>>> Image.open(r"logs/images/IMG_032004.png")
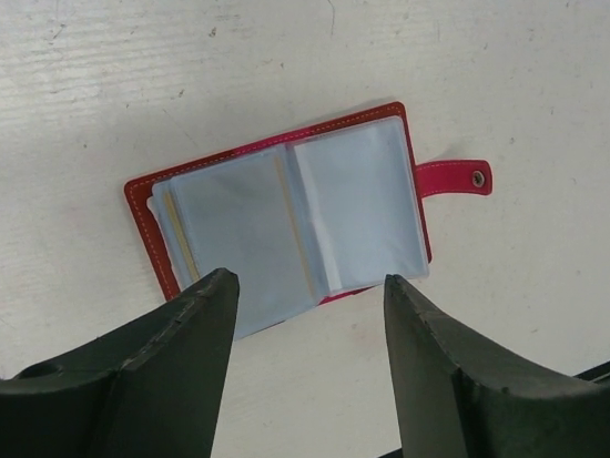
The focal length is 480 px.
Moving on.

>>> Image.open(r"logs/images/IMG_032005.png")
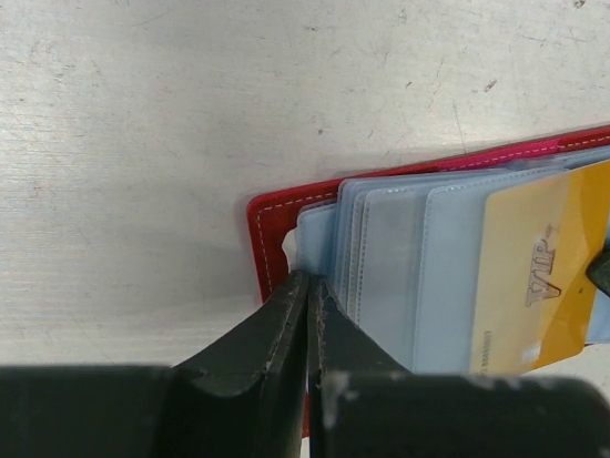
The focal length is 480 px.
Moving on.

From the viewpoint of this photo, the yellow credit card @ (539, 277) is 17.0cm away.
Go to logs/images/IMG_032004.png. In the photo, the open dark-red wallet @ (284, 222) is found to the left of the gripper.
